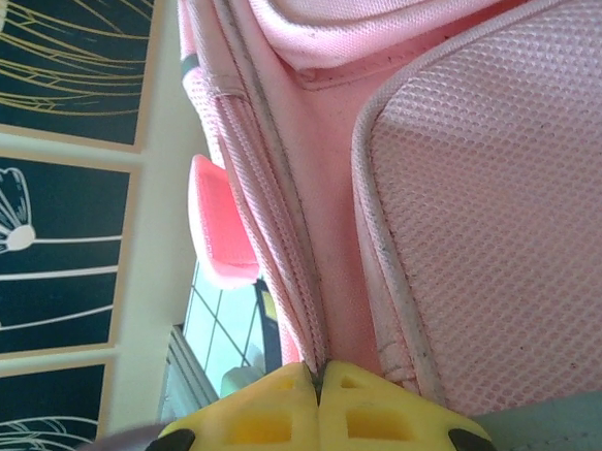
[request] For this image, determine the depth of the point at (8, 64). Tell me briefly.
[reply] Estimated at 51.8 cm.
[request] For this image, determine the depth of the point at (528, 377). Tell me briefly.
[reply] Estimated at 8.9 cm.
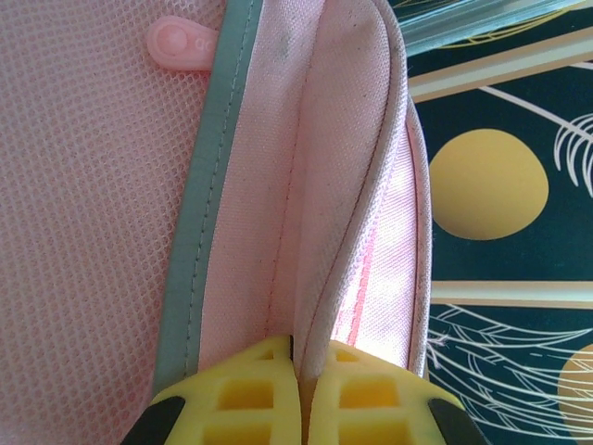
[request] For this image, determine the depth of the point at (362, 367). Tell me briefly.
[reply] Estimated at 7.5 cm.
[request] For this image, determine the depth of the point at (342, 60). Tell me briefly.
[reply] Estimated at 9.0 cm.
